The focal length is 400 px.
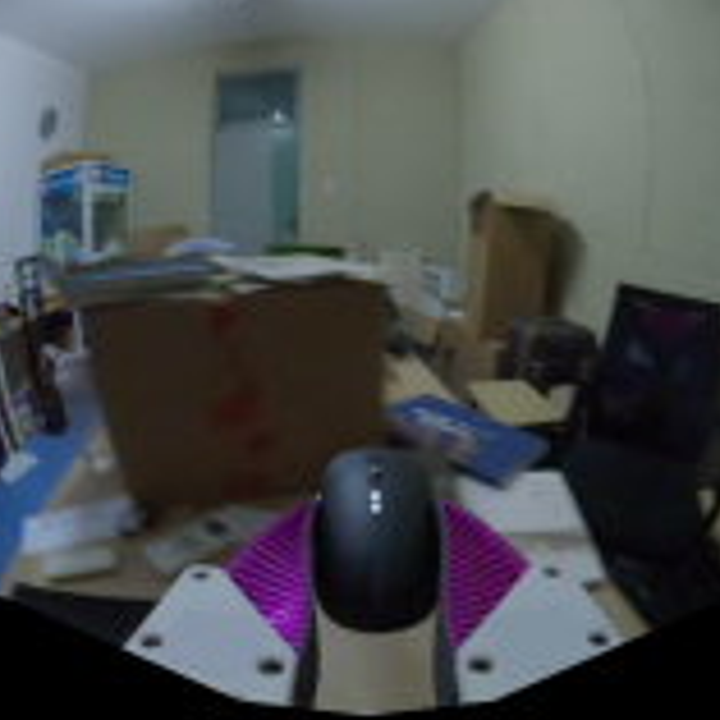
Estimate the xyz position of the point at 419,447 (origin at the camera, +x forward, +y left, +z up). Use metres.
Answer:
(0.630, -0.095, -0.140)

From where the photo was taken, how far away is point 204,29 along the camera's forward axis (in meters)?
2.513

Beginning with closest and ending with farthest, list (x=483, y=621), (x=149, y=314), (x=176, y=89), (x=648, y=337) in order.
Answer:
(x=483, y=621), (x=149, y=314), (x=648, y=337), (x=176, y=89)

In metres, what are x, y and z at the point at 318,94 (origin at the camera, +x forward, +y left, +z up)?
(3.168, 0.402, 2.504)

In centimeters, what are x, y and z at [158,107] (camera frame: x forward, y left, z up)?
(302.1, 203.6, 250.2)

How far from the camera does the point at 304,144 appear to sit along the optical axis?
332.2cm

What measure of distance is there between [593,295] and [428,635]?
1.942m

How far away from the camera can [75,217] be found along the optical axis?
8.364 feet

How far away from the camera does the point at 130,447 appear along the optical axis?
483 mm

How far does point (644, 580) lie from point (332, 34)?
4.593m

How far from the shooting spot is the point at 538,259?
1982 millimetres

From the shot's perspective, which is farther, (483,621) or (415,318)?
(415,318)

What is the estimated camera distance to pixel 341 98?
320.2cm

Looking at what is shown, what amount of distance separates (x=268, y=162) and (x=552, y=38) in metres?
2.682

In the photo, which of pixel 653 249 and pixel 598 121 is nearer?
pixel 653 249

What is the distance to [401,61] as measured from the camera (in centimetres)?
310.8

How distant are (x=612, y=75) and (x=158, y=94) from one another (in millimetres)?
3916

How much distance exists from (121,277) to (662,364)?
4.740ft

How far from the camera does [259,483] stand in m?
0.556

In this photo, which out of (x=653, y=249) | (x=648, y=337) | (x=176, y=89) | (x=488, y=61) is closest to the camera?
(x=648, y=337)

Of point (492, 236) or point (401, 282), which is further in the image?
point (401, 282)

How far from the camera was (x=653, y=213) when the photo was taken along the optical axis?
1285mm

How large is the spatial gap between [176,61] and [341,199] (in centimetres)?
238.7
